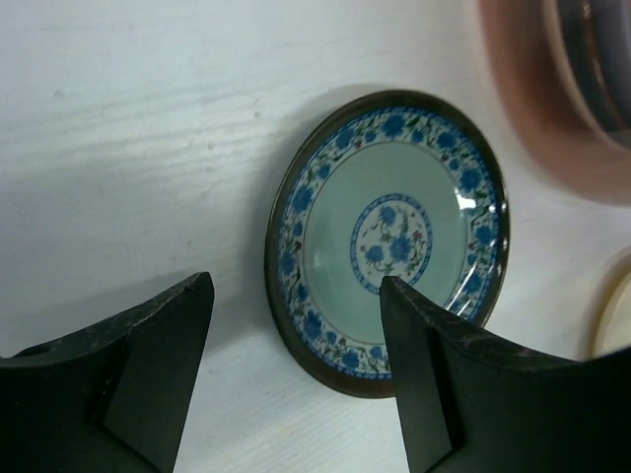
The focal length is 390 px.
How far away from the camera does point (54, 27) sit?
0.128m

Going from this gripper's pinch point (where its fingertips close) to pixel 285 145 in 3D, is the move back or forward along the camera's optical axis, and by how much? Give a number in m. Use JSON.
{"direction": "forward", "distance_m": 0.020}

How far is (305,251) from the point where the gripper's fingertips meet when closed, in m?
0.028

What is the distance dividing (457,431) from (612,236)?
1.020 feet

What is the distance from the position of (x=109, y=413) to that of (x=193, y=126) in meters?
0.110

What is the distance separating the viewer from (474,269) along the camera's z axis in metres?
0.225

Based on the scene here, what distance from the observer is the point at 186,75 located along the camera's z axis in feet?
0.486

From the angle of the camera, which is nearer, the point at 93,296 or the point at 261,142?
the point at 93,296

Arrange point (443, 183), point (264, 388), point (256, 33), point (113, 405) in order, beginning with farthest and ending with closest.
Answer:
point (443, 183)
point (264, 388)
point (256, 33)
point (113, 405)

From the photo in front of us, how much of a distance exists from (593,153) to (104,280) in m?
0.286

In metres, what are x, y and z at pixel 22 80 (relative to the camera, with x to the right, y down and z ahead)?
(-0.094, -0.053, 0.126)

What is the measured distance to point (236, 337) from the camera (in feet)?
0.560

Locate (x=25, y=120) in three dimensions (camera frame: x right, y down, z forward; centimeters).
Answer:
(-9.5, -4.0, 12.8)

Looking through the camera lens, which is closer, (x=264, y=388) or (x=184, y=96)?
(x=184, y=96)

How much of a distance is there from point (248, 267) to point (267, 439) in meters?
0.085

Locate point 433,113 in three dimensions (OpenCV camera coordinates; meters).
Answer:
(0.062, -0.063, 0.191)

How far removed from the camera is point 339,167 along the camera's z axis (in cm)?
17.9

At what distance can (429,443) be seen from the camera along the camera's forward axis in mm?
86

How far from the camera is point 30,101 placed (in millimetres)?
128

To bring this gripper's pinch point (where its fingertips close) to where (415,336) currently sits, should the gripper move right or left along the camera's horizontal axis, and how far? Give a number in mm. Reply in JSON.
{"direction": "right", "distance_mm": 32}

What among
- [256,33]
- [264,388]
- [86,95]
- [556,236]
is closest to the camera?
[86,95]

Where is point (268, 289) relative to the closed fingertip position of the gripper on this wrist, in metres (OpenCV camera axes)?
(-0.012, 0.004, 0.017)

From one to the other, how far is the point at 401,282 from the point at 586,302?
0.245m

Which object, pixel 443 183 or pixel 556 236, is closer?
pixel 443 183

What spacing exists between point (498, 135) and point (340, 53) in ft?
0.367

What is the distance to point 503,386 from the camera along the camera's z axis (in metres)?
0.053

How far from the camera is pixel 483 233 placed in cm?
22.2
